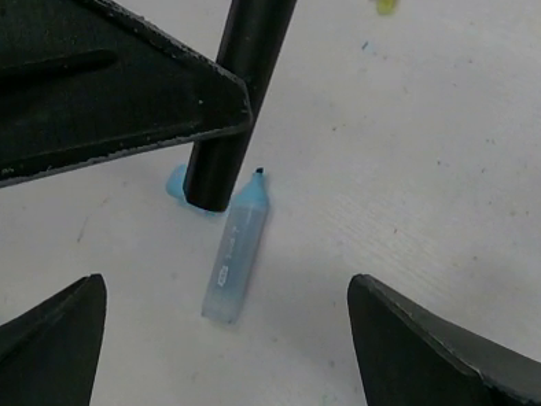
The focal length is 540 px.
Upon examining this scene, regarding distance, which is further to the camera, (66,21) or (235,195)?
(235,195)

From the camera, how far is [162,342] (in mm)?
345

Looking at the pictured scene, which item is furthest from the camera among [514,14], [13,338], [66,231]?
[66,231]

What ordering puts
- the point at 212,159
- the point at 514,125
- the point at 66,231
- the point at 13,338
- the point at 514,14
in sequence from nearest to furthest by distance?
the point at 13,338
the point at 212,159
the point at 514,125
the point at 514,14
the point at 66,231

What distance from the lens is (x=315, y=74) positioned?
37.6 centimetres

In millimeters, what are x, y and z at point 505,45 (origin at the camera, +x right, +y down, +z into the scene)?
(139, -93, 329)

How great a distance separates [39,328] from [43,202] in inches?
14.62

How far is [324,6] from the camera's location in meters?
0.40

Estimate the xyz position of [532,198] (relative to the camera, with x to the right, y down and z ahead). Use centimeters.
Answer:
(13.6, -0.3, 29.2)

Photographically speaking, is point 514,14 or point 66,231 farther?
point 66,231

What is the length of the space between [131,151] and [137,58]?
0.02 metres

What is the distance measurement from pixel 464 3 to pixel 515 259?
0.557ft

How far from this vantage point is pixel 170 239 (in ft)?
1.22

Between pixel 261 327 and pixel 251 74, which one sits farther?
pixel 261 327

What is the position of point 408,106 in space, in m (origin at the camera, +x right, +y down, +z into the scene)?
(0.084, -0.060, 0.339)

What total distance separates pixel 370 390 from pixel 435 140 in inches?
8.76

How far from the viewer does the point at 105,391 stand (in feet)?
1.14

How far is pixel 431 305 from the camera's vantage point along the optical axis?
0.954ft

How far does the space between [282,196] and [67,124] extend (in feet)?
0.77

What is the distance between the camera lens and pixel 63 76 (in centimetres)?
11.9

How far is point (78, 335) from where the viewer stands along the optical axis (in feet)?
0.39

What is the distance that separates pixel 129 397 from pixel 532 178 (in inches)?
10.64

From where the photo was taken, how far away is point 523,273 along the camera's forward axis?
280mm
